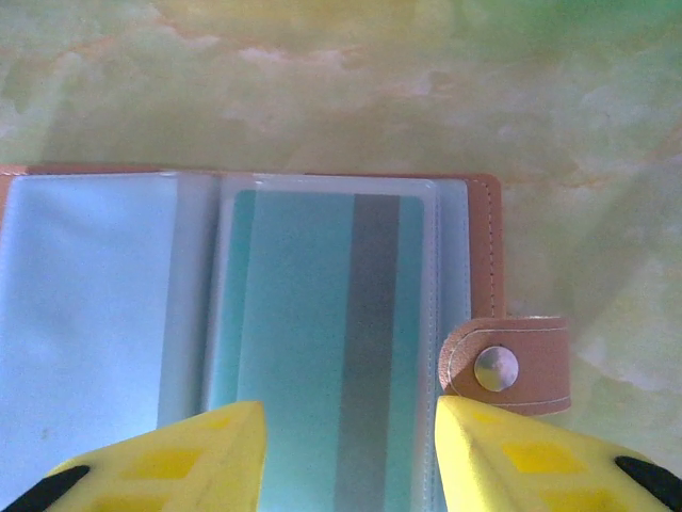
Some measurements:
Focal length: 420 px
I need to know if point column 109, row 240 is closer than 20 centimetres to the camera. (Y/N)
Answer:
Y
What depth does the camera see point column 530, row 38 at in cm?
Answer:
The distance from the camera to point column 530, row 38 is 13.3 centimetres.
So is point column 564, row 57 further from the camera than 30 centimetres, would you say? (Y/N)
Answer:
N
From where the camera stands, is point column 66, row 108 or point column 347, row 324 closer?
Answer:
Between point column 347, row 324 and point column 66, row 108, the nearer to the camera turns out to be point column 347, row 324.
distance camera point column 650, row 124
(Unit: cm)
Answer:
From where the picture was taken, point column 650, row 124 is about 12.5 centimetres away.
